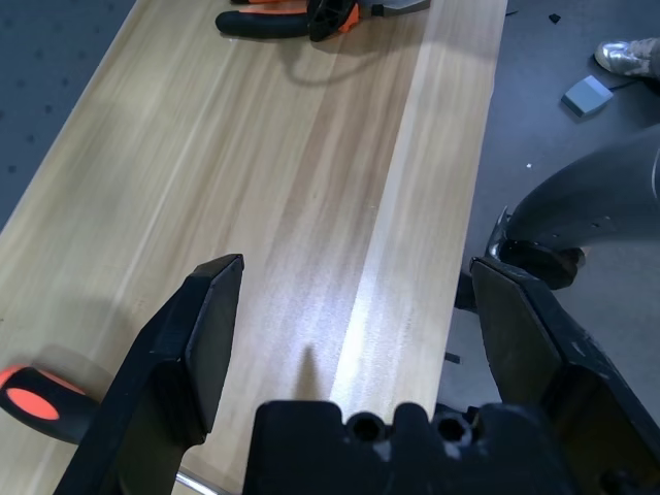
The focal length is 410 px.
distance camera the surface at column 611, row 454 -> about 2.7 inches
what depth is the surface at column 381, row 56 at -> about 11.1 inches
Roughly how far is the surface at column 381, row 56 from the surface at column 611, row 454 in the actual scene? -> about 10.6 inches
